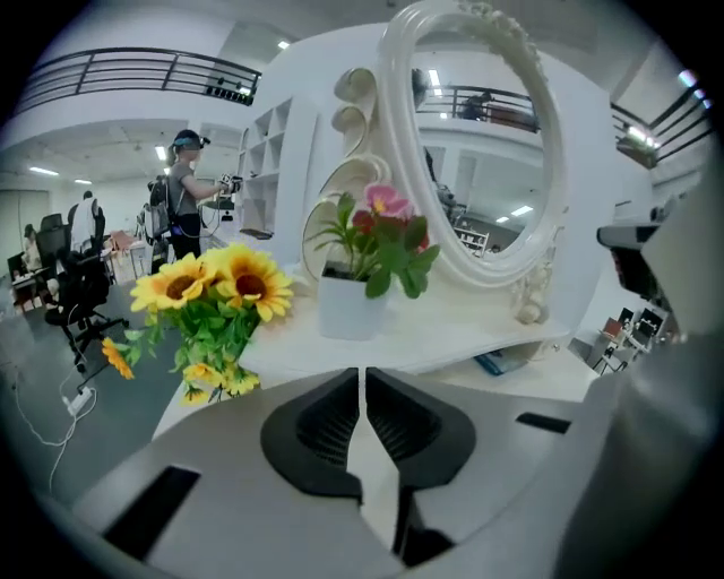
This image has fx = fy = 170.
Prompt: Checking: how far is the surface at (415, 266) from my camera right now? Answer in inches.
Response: Roughly 5.7 inches from the viewpoint.

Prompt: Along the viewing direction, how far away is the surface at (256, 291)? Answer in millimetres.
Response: Maybe 178 millimetres.

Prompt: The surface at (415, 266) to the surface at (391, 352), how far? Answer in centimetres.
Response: My estimate is 9.3 centimetres.

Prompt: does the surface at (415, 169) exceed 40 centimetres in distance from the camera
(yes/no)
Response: No.

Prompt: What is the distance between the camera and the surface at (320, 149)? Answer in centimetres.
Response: Its depth is about 109.7 centimetres.

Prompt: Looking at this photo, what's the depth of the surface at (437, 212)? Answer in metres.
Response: Depth: 0.219 metres.

